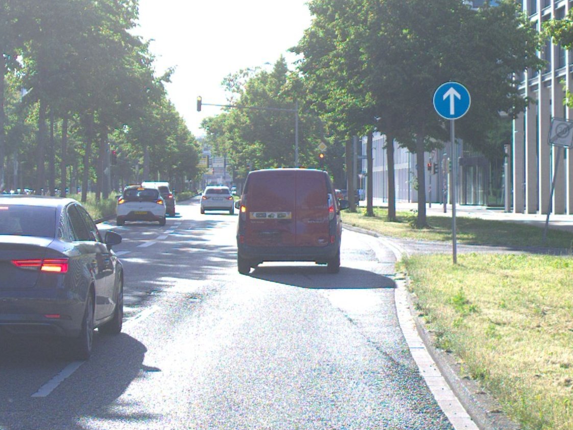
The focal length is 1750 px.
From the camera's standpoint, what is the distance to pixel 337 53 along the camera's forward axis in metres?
66.6

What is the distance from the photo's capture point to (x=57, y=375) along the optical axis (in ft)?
44.7

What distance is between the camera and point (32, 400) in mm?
12209

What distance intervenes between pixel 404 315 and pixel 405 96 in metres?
37.7

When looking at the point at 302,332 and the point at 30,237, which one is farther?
the point at 302,332

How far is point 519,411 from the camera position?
1093 cm

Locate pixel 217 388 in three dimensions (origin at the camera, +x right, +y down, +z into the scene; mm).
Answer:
(-519, 1289, 13092)

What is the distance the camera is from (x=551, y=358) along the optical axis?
1375 centimetres

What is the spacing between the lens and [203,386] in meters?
13.2

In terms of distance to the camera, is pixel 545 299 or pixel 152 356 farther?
pixel 545 299

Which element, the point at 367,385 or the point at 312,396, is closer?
the point at 312,396

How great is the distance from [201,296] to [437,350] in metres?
7.31

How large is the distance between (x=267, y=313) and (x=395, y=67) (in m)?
34.7

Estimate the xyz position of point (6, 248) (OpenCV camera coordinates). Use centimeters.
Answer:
(-217, 26, 1357)

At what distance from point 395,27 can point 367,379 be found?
4146 centimetres

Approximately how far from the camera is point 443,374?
14339 mm

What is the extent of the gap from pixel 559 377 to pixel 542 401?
1373mm

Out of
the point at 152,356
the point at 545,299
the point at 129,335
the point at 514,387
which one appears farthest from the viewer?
the point at 545,299

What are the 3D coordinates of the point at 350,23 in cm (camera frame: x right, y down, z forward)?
(213, -629, 5798)

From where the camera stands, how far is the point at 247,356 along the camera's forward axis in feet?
50.8

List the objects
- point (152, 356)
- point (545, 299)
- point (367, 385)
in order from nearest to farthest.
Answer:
point (367, 385) → point (152, 356) → point (545, 299)

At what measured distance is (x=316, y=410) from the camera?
12.0m

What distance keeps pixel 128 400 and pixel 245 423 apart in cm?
133
